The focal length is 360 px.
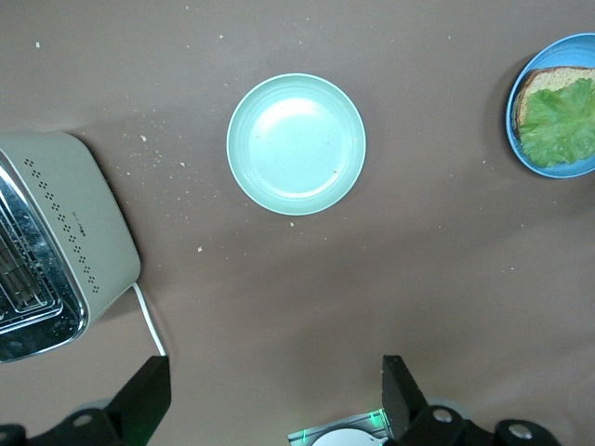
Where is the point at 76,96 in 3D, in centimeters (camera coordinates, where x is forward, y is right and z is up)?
(50.2, -31.4, 18.4)

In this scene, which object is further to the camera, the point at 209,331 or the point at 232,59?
the point at 209,331

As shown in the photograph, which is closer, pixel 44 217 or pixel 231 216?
pixel 44 217

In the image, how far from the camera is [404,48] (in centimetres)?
50.3

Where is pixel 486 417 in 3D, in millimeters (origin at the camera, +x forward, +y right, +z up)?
(676, 353, -361)

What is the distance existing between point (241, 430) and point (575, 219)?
26.90 inches

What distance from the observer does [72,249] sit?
40.3 cm

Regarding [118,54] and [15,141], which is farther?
[118,54]

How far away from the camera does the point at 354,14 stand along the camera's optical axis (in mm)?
489

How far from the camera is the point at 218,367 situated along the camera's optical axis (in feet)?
2.05

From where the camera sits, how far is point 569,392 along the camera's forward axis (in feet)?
2.19

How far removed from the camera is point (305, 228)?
56.5 centimetres

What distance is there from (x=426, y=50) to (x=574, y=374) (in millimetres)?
634

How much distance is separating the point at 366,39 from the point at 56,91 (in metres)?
0.44

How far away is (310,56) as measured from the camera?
0.50m

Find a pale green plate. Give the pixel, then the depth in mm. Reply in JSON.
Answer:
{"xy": [296, 143], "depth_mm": 526}

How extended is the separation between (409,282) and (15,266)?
532 mm

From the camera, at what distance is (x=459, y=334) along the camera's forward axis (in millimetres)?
626
